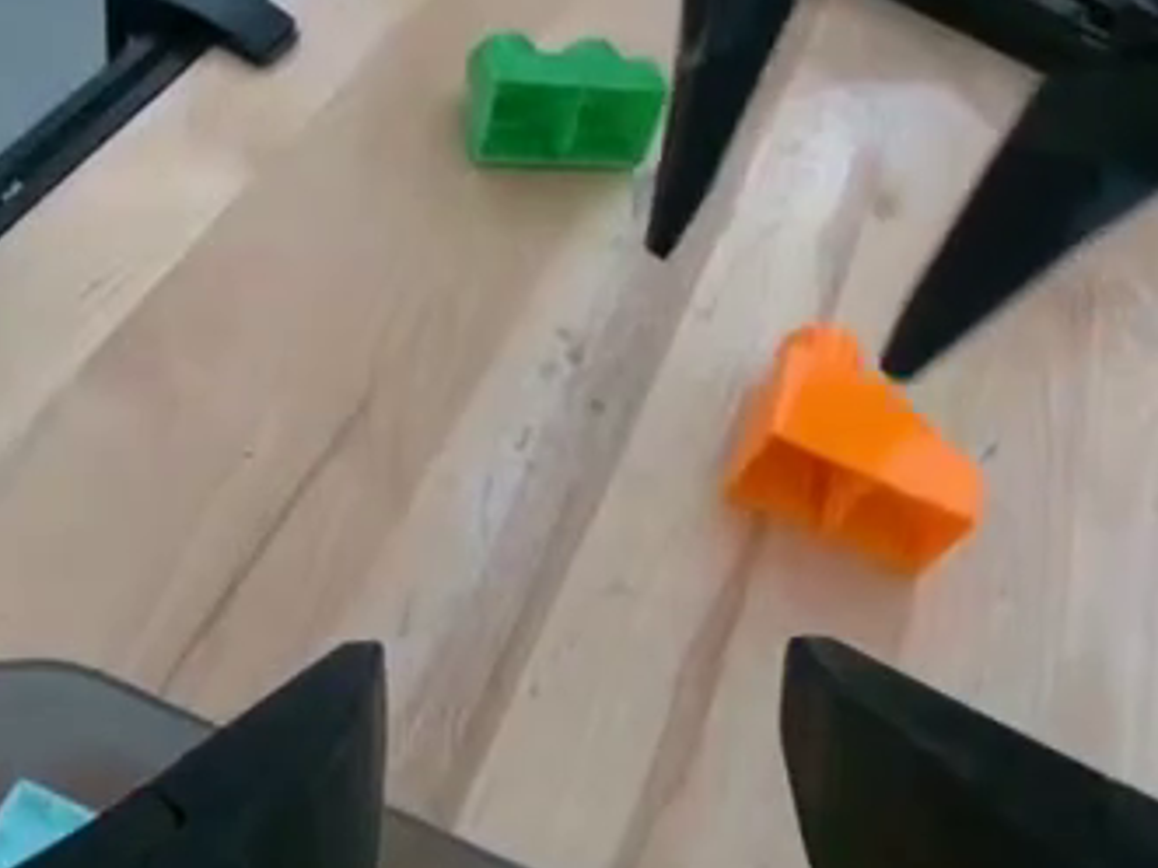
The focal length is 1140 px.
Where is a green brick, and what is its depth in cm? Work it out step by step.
Pixel: (561, 103)
Endpoints: (564, 165), (568, 46)
Size in pixels = √((568 − 564)² + (165 − 46)²) = 119 px
Physical size ≈ 3.8 cm
Distance = focal length × physical size ÷ size in pixels = 1140 × 3.8 ÷ 119 = 36.4 cm
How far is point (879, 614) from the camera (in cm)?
32.2
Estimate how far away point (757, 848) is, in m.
0.273
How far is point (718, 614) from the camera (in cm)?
30.8
